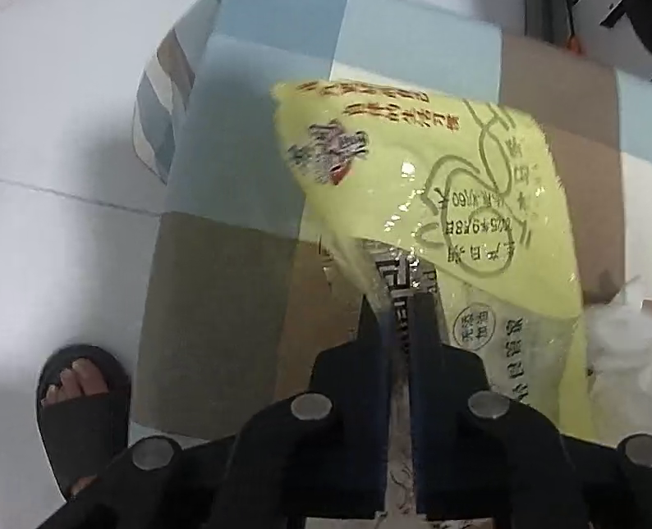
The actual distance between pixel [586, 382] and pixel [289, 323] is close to 4 in.
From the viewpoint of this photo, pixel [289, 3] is 6 in away.
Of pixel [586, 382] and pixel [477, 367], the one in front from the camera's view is pixel [477, 367].
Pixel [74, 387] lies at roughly 18 in from the camera.
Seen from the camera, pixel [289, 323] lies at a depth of 6 in.
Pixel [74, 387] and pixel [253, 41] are 17 in apart.
